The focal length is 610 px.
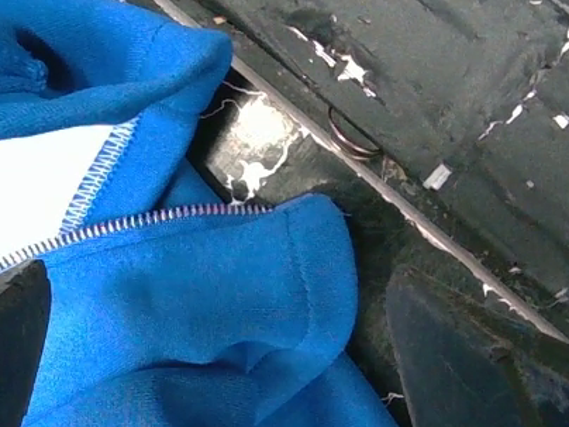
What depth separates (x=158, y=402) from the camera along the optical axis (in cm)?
15.6

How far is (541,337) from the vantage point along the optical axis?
4.02 inches

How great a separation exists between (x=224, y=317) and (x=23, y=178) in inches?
3.80

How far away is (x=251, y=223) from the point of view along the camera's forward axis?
0.185 meters

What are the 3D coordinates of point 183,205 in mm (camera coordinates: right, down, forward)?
(-33, -3, 196)

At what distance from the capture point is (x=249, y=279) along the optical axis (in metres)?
0.174

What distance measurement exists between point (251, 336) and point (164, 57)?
7.8 cm

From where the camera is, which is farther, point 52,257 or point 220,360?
point 52,257

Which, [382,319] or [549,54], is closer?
[549,54]

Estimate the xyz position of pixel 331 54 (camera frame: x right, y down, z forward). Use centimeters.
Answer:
(1.4, -5.0, 19.1)

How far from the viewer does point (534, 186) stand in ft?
0.611

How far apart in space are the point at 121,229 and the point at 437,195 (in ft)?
0.325

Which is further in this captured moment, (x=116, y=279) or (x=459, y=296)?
(x=116, y=279)

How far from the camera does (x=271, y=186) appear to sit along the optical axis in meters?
0.203

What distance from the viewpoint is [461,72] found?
0.602 feet

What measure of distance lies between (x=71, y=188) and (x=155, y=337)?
66mm

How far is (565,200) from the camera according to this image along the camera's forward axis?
0.185 m

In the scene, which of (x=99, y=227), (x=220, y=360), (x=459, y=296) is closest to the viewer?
(x=459, y=296)

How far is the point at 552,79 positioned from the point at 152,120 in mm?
114

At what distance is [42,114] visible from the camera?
0.119 metres

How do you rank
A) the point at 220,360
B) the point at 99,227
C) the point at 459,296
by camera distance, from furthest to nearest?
the point at 99,227
the point at 220,360
the point at 459,296

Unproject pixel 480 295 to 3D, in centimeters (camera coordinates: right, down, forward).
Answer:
(6.0, 2.5, 19.5)

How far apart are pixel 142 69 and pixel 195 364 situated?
0.081 meters
